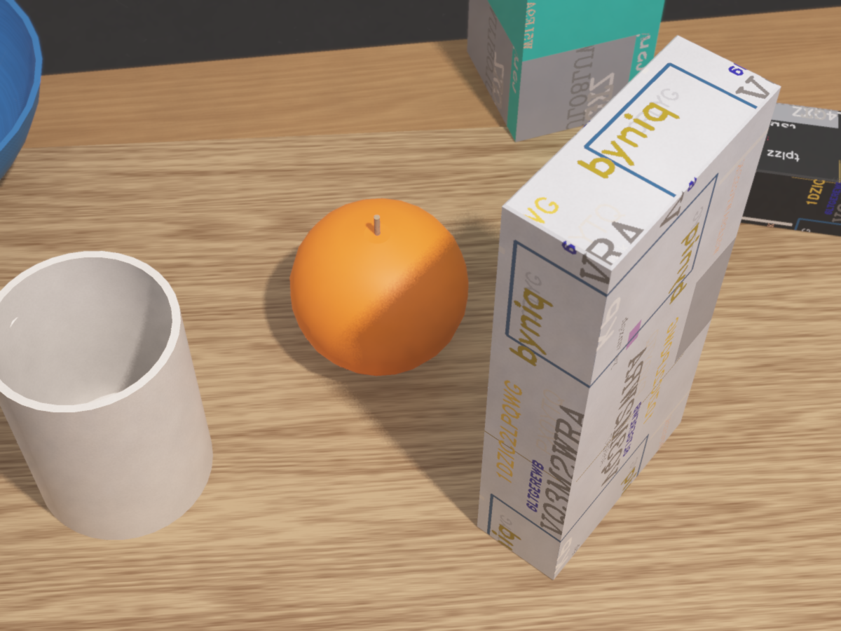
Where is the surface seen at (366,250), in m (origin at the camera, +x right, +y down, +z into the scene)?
(-0.022, -0.026, 0.535)

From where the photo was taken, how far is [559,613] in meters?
0.52

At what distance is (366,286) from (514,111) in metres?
0.17

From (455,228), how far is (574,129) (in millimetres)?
92

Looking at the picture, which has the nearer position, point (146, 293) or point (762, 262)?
point (146, 293)

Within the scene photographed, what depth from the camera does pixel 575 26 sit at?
2.028 feet

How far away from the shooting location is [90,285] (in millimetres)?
513

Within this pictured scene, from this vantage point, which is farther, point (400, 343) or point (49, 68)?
point (49, 68)

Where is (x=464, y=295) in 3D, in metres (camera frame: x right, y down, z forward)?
(0.019, -0.008, 0.556)

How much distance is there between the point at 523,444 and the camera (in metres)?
0.47

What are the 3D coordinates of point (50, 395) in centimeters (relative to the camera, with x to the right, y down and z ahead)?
(-15.4, 3.3, 54.4)

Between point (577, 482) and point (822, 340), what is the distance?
0.19 m

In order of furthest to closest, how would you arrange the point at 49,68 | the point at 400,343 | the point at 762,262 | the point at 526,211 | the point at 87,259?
1. the point at 49,68
2. the point at 762,262
3. the point at 400,343
4. the point at 87,259
5. the point at 526,211

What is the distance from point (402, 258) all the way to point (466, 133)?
6.24 inches

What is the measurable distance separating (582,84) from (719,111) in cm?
25.4

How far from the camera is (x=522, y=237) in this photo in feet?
1.26

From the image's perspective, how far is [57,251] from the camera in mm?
625

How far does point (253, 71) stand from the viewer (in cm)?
70.3

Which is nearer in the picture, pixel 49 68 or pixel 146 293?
pixel 146 293

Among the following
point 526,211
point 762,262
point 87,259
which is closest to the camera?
point 526,211

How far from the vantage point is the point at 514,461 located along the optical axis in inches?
18.83

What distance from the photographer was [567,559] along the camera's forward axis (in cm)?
52.3

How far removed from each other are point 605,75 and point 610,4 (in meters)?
0.05
